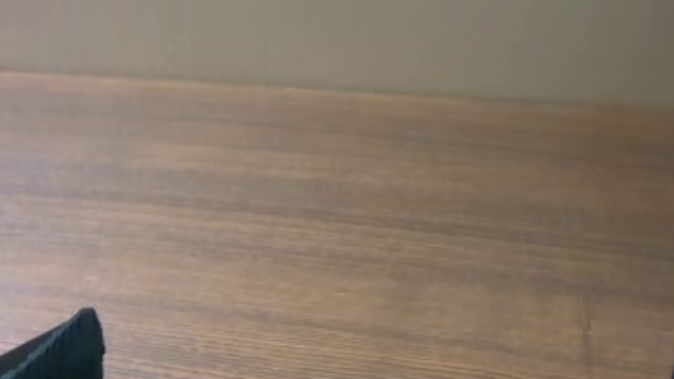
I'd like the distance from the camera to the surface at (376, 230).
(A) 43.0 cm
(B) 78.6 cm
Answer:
(A) 43.0 cm
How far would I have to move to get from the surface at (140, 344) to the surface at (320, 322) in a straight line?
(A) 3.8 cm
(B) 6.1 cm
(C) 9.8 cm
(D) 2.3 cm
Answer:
(C) 9.8 cm
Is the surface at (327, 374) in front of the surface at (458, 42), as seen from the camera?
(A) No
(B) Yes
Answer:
(B) Yes
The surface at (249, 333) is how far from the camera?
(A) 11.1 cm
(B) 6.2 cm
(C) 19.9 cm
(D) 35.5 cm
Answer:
(D) 35.5 cm
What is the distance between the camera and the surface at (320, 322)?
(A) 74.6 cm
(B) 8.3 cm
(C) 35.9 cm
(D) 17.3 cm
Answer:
(C) 35.9 cm
